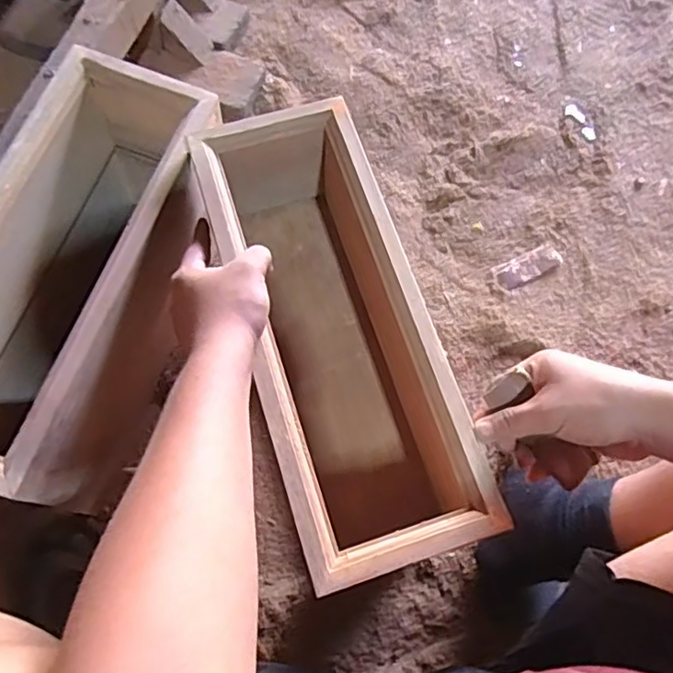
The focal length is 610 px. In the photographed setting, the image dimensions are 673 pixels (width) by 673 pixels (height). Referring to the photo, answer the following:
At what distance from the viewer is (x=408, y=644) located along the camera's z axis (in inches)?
25.48

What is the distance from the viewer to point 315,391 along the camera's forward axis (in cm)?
58.6

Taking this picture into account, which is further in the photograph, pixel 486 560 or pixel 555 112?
pixel 555 112

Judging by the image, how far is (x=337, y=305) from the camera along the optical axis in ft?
1.997

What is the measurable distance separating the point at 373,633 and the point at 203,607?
1.397 ft

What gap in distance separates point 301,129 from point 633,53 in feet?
2.170

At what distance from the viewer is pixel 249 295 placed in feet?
1.472

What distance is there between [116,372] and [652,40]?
3.015 ft

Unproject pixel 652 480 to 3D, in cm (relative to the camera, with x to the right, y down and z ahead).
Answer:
(27.0, 12.3, 52.4)

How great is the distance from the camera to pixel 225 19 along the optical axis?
2.758 feet

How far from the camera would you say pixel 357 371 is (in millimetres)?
590

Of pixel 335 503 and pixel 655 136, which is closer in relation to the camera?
pixel 335 503

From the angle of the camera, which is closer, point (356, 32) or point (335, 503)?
point (335, 503)

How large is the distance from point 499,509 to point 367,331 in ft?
0.741

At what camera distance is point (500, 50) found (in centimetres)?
92.1

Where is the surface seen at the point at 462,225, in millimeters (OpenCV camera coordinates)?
(169, -148, 819)

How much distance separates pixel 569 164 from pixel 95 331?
0.686 meters

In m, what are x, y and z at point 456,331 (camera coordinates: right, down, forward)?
(0.150, -0.006, 0.767)

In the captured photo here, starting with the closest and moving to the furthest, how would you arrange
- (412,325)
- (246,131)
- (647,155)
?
1. (412,325)
2. (246,131)
3. (647,155)

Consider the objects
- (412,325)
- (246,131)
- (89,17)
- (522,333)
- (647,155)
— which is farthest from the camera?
(647,155)

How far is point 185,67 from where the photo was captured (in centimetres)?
80.4

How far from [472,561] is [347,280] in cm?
33.3

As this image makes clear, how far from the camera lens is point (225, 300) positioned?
1.461ft
